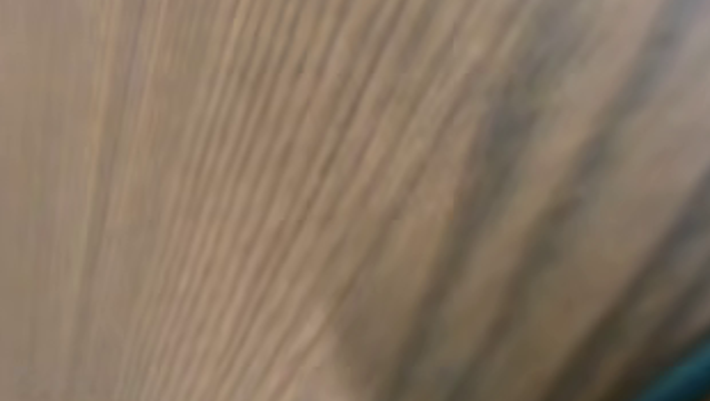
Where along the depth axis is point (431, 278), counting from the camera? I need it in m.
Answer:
In camera coordinates, point (431, 278) has a depth of 0.105 metres.
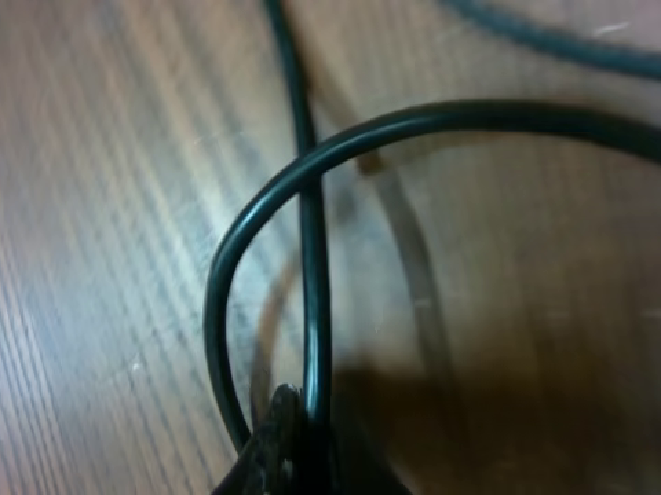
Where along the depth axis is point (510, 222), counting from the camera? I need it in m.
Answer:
In camera coordinates, point (510, 222) has a depth of 0.087 metres.
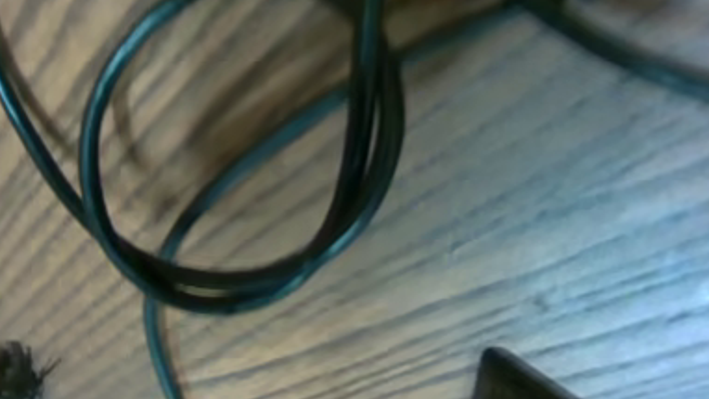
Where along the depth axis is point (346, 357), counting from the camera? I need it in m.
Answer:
In camera coordinates, point (346, 357) has a depth of 0.177 metres.
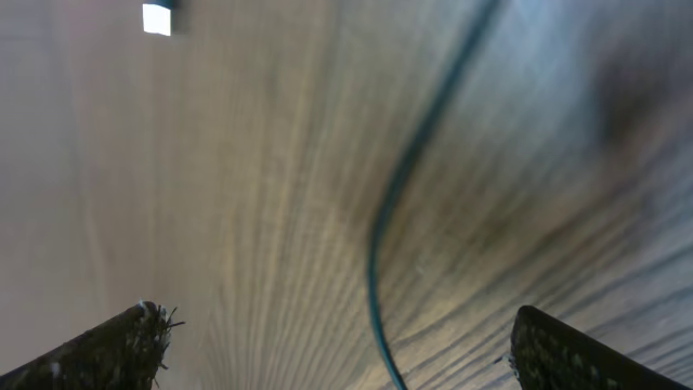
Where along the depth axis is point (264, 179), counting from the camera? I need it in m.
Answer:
In camera coordinates, point (264, 179) has a depth of 0.192 metres.
